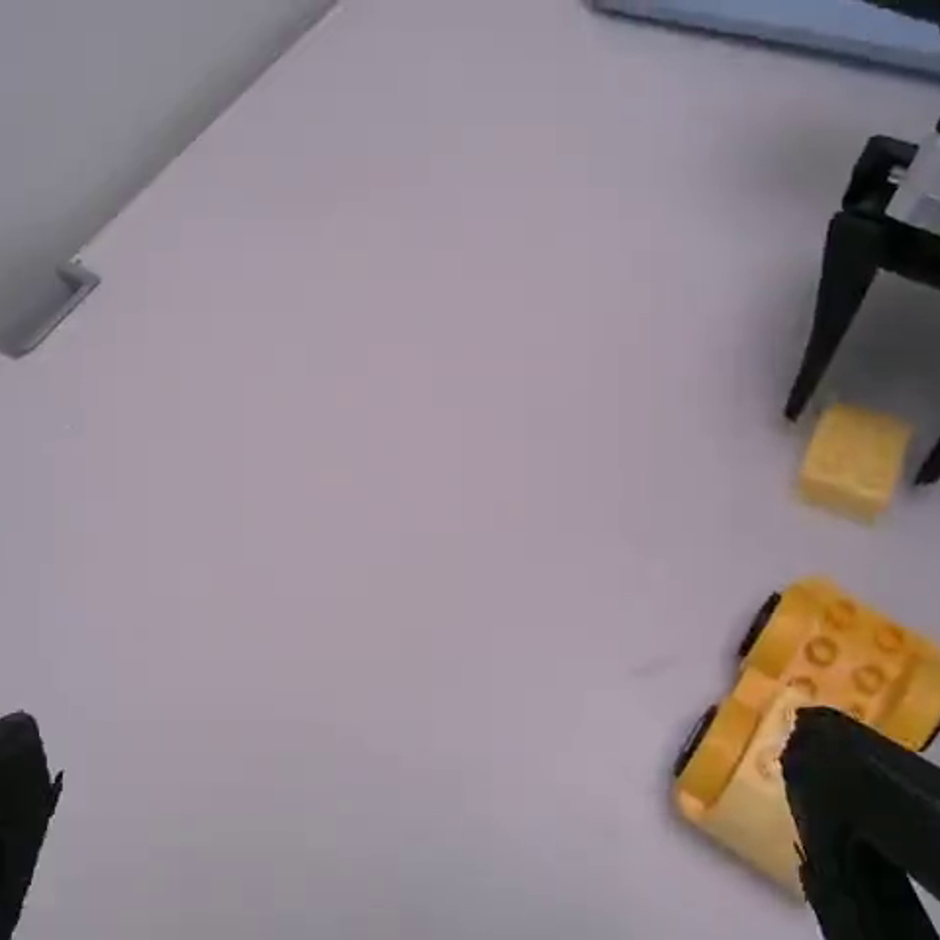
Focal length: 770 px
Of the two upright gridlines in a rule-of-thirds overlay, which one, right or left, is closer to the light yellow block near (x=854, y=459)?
right
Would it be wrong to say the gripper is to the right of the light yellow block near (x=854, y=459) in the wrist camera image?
yes
